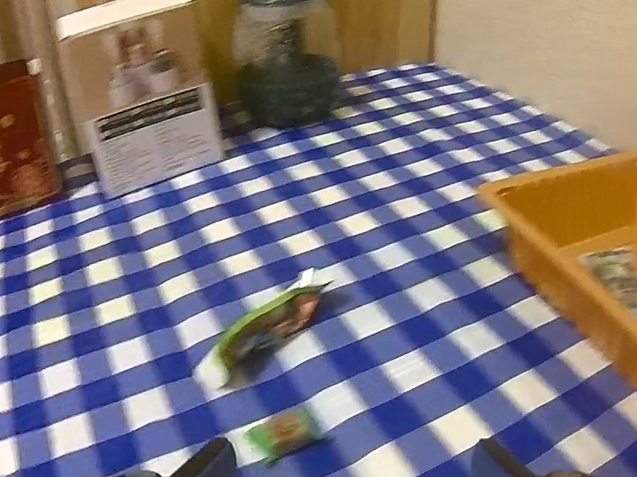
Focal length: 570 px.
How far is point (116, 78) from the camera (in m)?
0.477
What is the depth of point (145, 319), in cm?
41.2
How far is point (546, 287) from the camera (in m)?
0.402
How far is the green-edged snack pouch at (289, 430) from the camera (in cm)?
32.7
